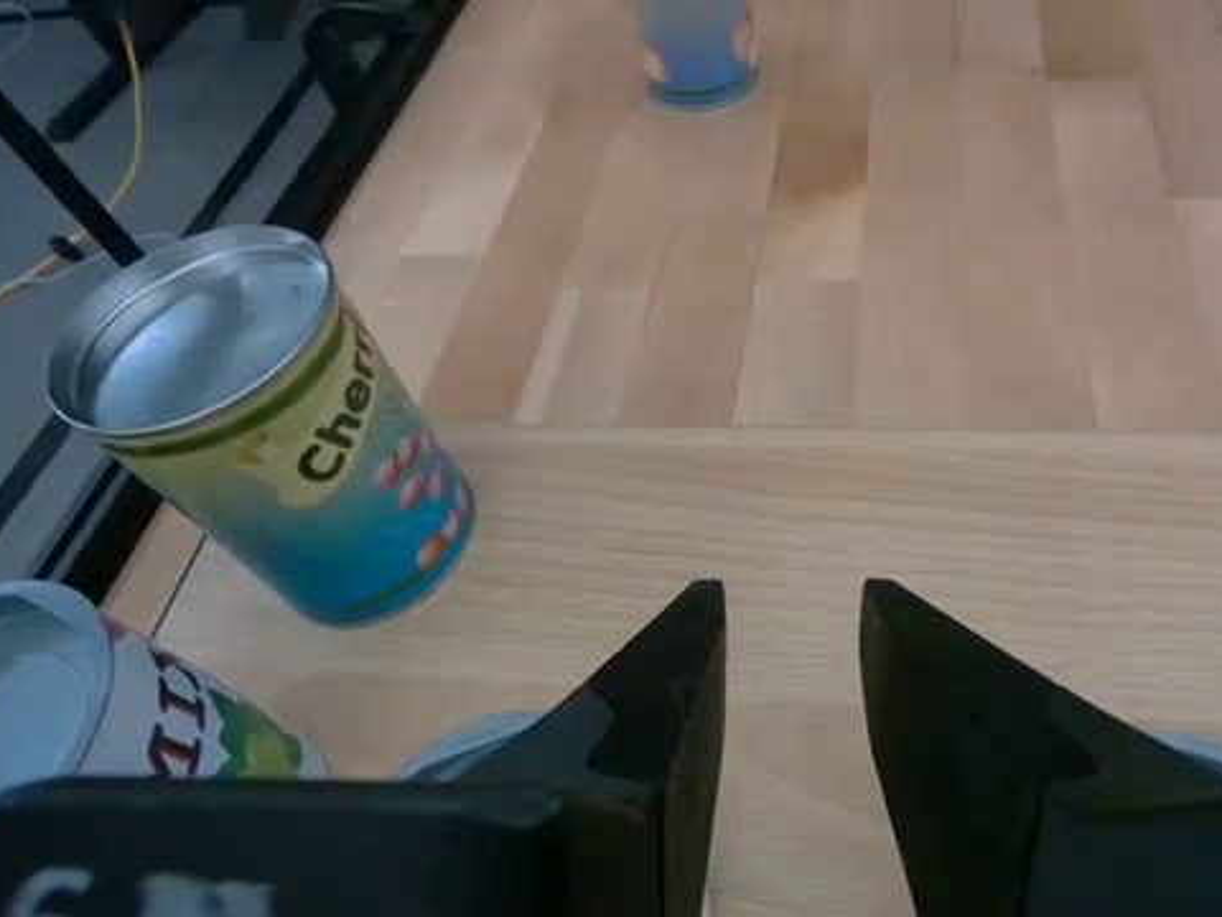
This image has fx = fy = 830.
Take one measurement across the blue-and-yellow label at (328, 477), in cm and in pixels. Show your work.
Real size ≈ 5.8 cm
Endpoints: (226, 544), (421, 418)
Apparent size = √((421 - 226)² + (544 - 418)²) = 232 px
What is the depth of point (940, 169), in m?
0.412
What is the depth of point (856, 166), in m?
0.422
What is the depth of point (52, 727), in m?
0.158
